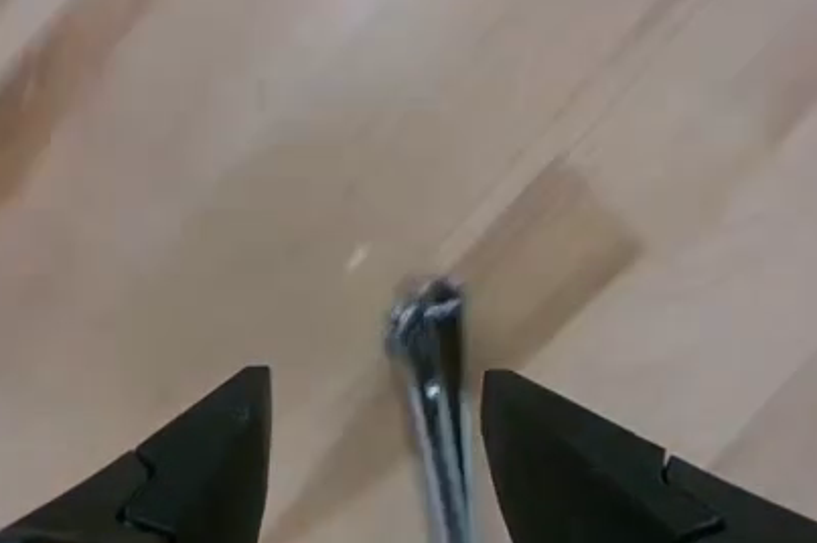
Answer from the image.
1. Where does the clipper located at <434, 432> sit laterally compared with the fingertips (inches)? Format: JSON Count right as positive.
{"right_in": 0.7}
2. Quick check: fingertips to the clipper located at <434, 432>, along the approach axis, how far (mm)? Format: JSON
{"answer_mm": 35}
